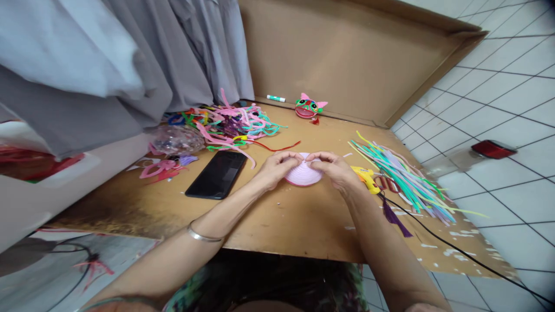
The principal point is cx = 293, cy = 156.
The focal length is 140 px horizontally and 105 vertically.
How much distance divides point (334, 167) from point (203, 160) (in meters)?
0.33

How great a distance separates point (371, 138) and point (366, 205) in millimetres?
528

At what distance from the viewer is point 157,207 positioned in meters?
0.26

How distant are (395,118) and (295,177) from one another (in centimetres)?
80.1

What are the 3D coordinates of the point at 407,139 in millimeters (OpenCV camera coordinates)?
(565, -111, 671)

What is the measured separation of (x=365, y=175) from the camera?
0.41m

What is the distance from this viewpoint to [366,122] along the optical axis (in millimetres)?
766

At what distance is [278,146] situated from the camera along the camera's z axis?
0.47 metres

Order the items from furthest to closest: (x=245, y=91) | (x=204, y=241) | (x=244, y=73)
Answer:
(x=245, y=91), (x=244, y=73), (x=204, y=241)

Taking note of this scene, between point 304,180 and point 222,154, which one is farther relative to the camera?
point 222,154

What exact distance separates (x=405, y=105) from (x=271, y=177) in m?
0.88

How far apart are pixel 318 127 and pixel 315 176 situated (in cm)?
40.9

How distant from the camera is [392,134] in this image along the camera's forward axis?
73.0 centimetres

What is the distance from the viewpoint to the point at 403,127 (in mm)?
713

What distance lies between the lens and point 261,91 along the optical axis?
2.280 feet

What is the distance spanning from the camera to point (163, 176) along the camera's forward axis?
1.008 feet

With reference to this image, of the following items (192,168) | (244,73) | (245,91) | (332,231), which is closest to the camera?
(332,231)

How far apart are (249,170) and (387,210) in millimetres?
386

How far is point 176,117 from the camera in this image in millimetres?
322

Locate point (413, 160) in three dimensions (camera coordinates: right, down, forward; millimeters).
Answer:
(507, 23, 573)

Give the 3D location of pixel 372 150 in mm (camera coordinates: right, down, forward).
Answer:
(315, -27, 535)

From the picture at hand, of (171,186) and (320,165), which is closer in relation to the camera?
(320,165)
